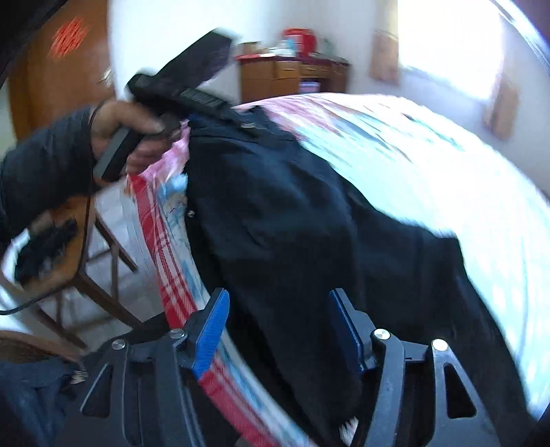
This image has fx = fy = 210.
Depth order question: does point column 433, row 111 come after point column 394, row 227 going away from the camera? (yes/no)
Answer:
yes
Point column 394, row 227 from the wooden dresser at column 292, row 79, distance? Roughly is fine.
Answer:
~192 cm
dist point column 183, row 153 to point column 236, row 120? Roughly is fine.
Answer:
~23 cm
